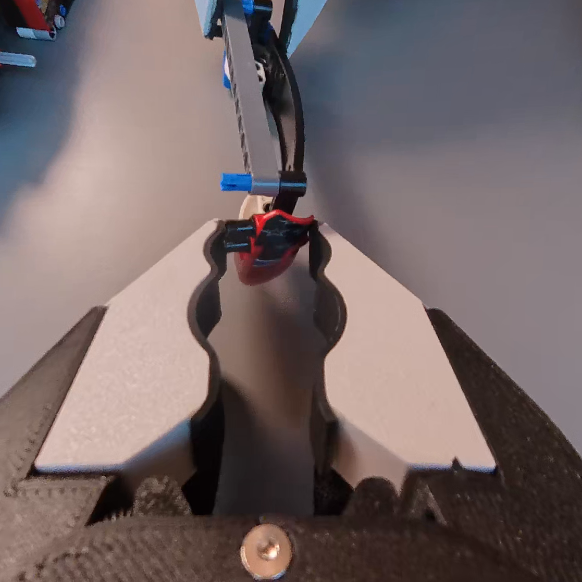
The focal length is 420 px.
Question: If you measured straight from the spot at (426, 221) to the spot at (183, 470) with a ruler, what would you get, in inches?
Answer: Somewhere around 5.7 in.

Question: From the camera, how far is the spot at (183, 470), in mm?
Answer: I'd say 73 mm.

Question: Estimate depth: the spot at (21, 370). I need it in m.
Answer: Estimated at 0.147 m.

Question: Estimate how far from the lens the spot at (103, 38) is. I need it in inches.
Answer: The spot at (103, 38) sits about 7.9 in away.

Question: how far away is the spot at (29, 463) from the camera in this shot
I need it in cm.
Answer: That's 6.3 cm.

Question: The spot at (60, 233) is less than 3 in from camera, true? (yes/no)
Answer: no

